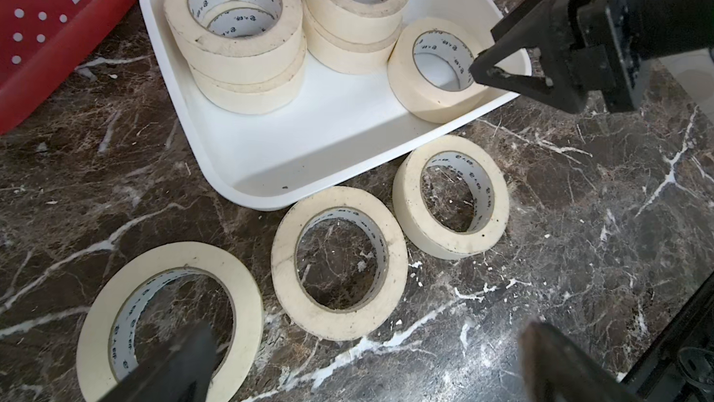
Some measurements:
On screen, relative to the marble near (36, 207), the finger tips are lower.
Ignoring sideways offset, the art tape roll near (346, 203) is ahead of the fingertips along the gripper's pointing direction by 7.0in.
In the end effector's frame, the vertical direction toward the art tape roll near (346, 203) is down.
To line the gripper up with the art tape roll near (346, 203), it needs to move 0.7in left.
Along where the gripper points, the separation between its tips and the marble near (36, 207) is 6.2in.
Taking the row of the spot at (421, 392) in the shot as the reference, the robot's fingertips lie above it.
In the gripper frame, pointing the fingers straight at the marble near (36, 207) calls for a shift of 10.7in left and 2.7in down.
